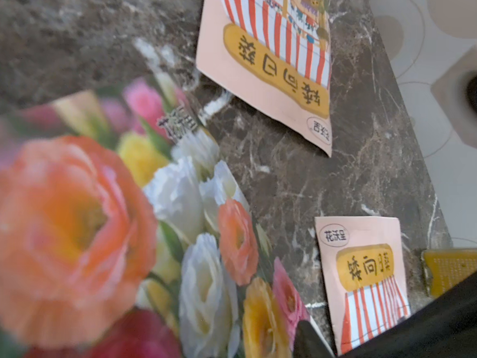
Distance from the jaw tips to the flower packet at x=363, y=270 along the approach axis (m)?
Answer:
0.078 m
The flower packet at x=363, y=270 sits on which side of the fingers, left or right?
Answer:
Right
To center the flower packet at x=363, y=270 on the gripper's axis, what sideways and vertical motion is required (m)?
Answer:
Right 0.087 m, down 0.047 m
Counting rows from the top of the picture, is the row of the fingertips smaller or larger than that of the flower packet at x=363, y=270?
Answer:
Larger
